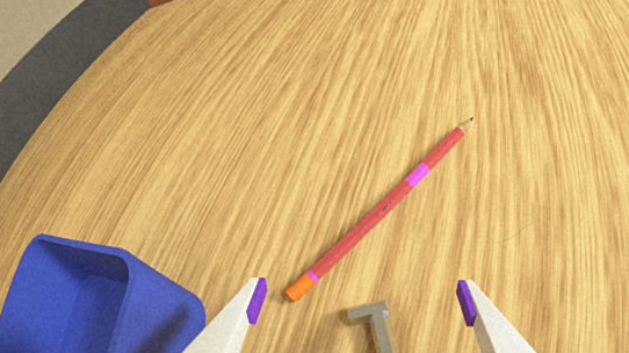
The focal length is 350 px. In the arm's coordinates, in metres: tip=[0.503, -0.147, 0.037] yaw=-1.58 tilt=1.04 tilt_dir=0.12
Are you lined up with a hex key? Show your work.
Hex key: at (381, 339)
Where the gripper would land if lowered straight down: (378, 312)
Offset right in the image ~ 0.000 m
Offset up in the image ~ -0.013 m
Image right, in the arm's axes = (cos(yaw), sin(yaw)) = (cos(-1.58), sin(-1.58)) = (-0.009, -1.000)
Image up, in the arm's axes = (-sin(yaw), cos(yaw)) = (1.000, -0.009)
Move = offset right * image right + offset up * image up = 0.000 * (-0.009, -1.000) + (-0.013) * (1.000, -0.009) = (-0.013, 0.000) m
Goal = tip + move = (0.503, -0.147) + (-0.013, 0.000) = (0.490, -0.147) m
Length of the move = sqrt((-0.013)**2 + 0.000**2) = 0.013 m
Lined up (within 0.02 m)? 0.013 < 0.02, so yes
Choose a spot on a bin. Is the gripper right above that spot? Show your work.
Bin: at (74, 339)
Where the gripper would land if lowered straight down: (378, 312)
Offset right in the image ~ -0.211 m
Offset up in the image ~ -0.036 m
Image right, in the arm's axes = (cos(yaw), sin(yaw)) = (cos(-1.58), sin(-1.58)) = (-0.009, -1.000)
Image up, in the arm's axes = (-sin(yaw), cos(yaw)) = (1.000, -0.009)
Move = offset right * image right + offset up * image up = -0.211 * (-0.009, -1.000) + (-0.036) * (1.000, -0.009) = (-0.034, 0.211) m
Goal = tip + move = (0.503, -0.147) + (-0.034, 0.211) = (0.469, 0.064) m
Length of the move = sqrt((-0.034)**2 + 0.211**2) = 0.214 m
Lined up (within 0.02 m)? 0.214 >= 0.02, so no
